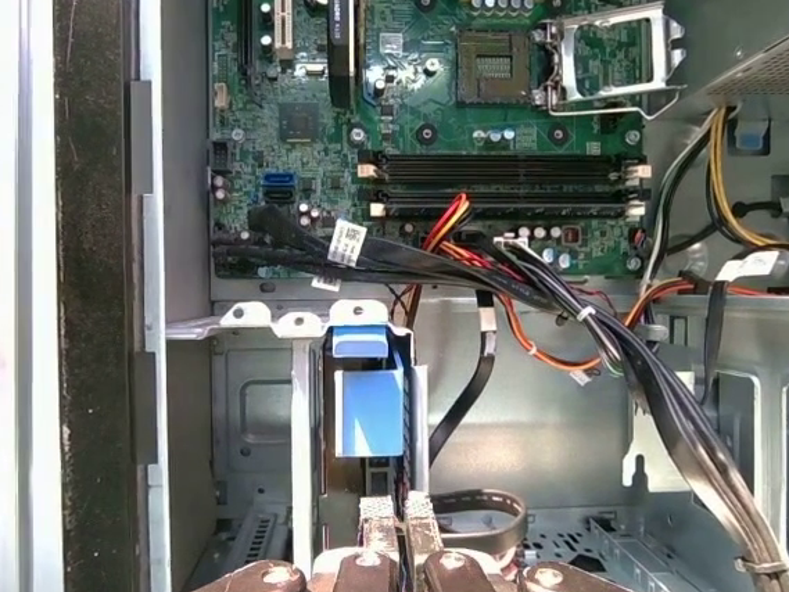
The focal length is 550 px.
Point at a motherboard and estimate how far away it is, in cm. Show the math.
Location: (380, 86)
Edge pixels: (211, 119), (642, 119)
Apparent size = 642 − 211 = 431 px
Real size ≈ 24.3 cm
Distance = focal length × real size ÷ apparent size = 550 × 24.3 ÷ 431 = 31.0 cm
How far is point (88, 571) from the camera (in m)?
0.15
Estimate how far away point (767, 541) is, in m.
0.20
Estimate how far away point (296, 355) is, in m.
0.17
